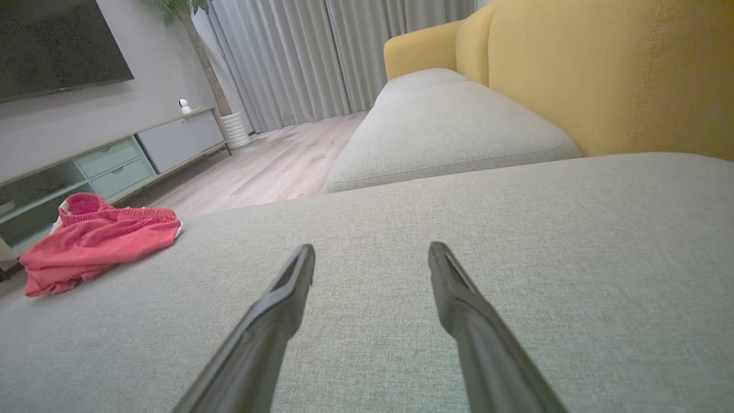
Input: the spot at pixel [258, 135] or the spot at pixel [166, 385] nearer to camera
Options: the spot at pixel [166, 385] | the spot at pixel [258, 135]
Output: the spot at pixel [166, 385]
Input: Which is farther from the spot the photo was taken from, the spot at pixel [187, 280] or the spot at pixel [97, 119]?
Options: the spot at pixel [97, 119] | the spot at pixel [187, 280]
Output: the spot at pixel [97, 119]
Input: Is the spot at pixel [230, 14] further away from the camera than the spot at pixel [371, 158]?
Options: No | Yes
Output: Yes
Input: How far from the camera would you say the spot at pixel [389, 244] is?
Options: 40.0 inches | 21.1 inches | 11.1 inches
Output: 11.1 inches
